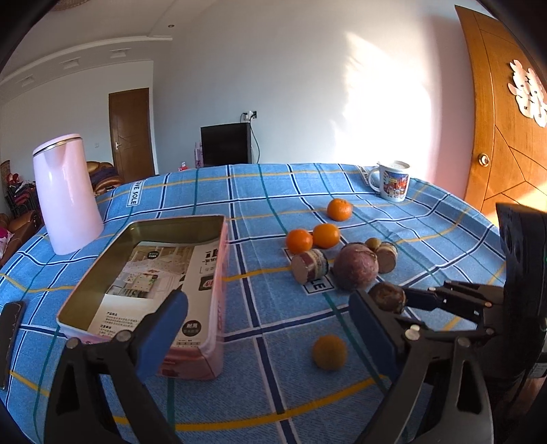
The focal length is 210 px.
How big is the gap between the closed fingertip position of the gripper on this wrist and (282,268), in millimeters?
120

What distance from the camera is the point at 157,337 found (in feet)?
0.23

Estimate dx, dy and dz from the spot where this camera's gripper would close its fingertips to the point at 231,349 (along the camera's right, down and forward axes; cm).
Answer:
(-3.0, 6.2, 2.2)

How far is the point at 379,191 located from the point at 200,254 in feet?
1.59

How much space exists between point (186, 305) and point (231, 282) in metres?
0.12

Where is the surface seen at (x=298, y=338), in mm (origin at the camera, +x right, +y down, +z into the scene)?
(26, 89, 161)

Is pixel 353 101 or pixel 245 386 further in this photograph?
pixel 353 101

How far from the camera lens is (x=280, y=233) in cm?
32.6

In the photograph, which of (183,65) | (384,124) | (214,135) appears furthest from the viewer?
(183,65)

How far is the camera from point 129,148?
10.699ft

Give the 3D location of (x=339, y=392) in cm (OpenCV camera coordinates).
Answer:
(5.3, 11.6, 11.3)

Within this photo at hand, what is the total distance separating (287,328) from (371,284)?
0.373 feet

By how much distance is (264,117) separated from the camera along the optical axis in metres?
1.58

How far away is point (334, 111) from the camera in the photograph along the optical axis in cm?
115.6

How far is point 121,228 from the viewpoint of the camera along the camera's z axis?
34.5 cm

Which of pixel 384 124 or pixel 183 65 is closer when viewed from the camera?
pixel 384 124

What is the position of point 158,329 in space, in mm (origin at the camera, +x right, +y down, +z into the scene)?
(-46, 40, 73)

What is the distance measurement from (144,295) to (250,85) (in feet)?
6.33

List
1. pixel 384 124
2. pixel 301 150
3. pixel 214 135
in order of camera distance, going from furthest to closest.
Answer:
pixel 214 135 → pixel 301 150 → pixel 384 124

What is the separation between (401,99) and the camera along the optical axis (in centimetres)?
81.6

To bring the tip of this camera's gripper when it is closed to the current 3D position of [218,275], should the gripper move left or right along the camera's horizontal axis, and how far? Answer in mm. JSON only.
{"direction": "left", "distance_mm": 43}

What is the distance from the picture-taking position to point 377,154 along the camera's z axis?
3.570 feet

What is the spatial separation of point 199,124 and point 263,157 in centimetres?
120.8

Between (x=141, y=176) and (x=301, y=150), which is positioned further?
(x=141, y=176)

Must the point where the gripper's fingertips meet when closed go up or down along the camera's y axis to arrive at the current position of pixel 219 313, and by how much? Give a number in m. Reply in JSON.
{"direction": "down", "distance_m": 0.029}

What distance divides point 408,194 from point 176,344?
61.7cm

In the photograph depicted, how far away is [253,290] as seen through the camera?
0.21 meters
